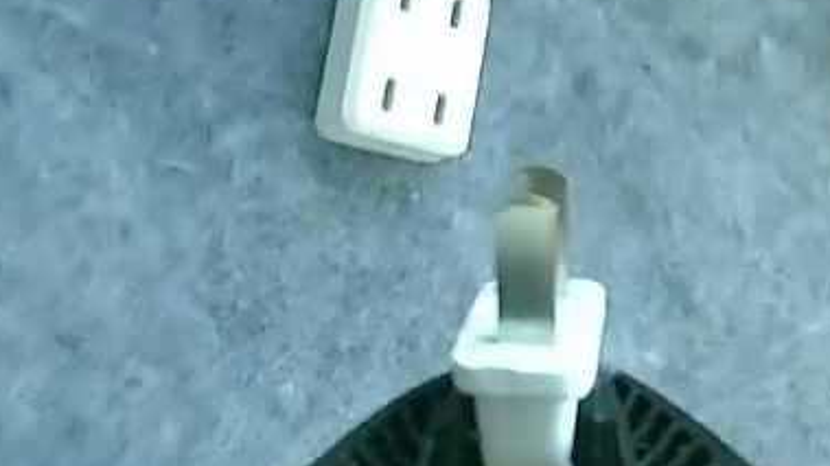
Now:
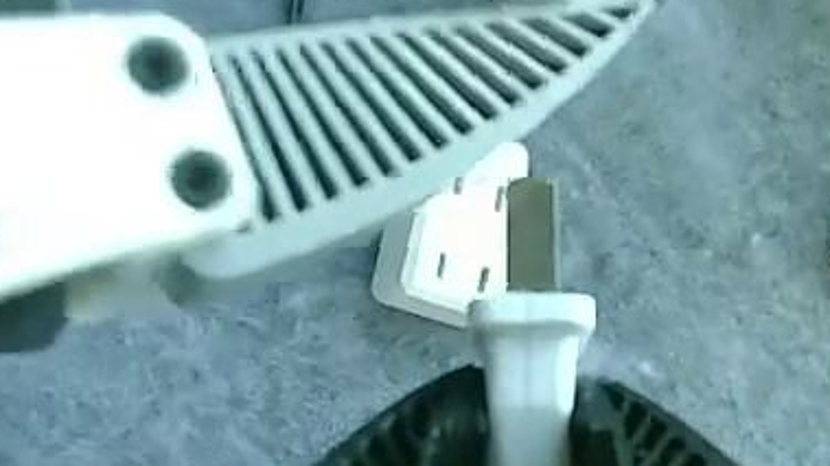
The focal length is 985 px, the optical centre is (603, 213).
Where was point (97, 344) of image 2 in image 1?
[6, 201]
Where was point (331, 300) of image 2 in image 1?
[271, 137]
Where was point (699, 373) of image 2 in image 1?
[699, 198]
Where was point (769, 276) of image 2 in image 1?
[783, 89]
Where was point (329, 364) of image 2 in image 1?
[275, 209]
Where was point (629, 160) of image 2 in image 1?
out of view
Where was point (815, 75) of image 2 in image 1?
out of view
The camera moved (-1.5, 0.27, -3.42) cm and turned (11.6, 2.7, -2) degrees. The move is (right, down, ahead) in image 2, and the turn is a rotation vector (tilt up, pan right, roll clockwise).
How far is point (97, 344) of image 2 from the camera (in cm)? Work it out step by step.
In image 1: (6, 201)
Lens distortion: small
Without the rotation = (6, 201) rotated by (-11.6, -2.7, 2) degrees = (-73, 383)
Shift in x = -73 - 97 = -170 px
Pixels from centre = -73 - 603 = -676 px
Depth = (focal length · move right - pixels from centre · move ahead) / shift = (985 · (-1.5) - (-676) · (-3.42)) / (-170) = (-1477.5 - 2311.92) / (-170) = -3789.42 / (-170) = 22.3 cm
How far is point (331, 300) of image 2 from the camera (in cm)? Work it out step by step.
In image 1: (271, 137)
Lens distortion: small
Without the rotation = (271, 137) rotated by (-11.6, -2.7, 2) degrees = (216, 325)
Shift in x = 216 - 331 = -115 px
Pixels from centre = 216 - 603 = -387 px
Depth = (focal length · move right - pixels from centre · move ahead) / shift = (985 · (-1.5) - (-387) · (-3.42)) / (-115) = (-1477.5 - 1323.54) / (-115) = -2801.04 / (-115) = 24.4 cm
